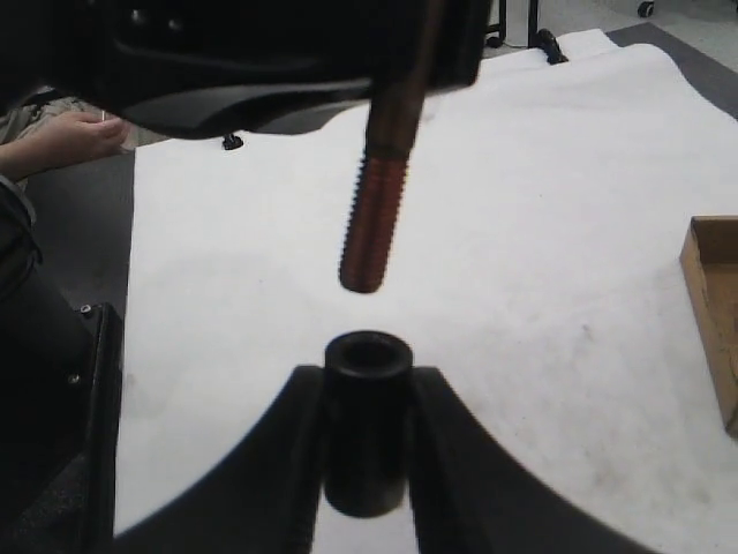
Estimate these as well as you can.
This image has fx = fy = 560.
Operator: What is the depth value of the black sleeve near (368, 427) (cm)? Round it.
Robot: 11
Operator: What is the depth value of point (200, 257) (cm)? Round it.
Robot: 51
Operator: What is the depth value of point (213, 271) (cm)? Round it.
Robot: 50
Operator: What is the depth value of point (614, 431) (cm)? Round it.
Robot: 34
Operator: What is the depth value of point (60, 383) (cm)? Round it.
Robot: 41
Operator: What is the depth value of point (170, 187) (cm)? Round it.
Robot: 60
